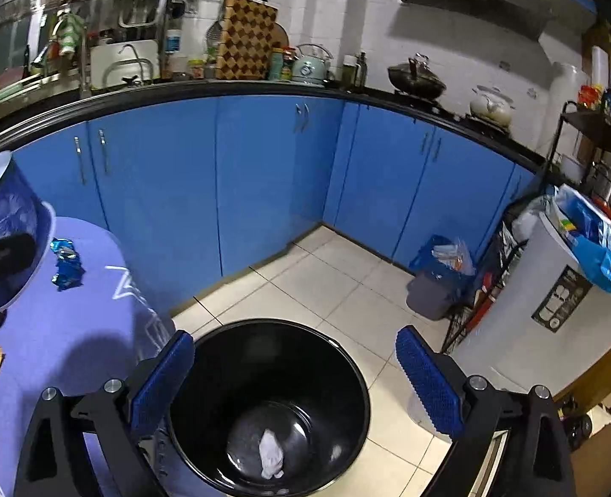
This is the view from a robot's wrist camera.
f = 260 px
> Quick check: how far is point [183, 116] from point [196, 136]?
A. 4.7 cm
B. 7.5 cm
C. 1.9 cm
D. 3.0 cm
B. 7.5 cm
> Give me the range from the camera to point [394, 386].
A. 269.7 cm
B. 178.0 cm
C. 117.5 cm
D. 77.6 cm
D. 77.6 cm
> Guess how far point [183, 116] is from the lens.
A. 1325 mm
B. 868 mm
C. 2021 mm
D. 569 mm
D. 569 mm
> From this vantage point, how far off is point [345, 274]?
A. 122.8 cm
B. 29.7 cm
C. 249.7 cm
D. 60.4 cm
A. 122.8 cm
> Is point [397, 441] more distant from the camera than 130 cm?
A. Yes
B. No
B. No
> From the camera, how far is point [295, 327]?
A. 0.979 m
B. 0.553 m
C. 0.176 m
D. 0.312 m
D. 0.312 m
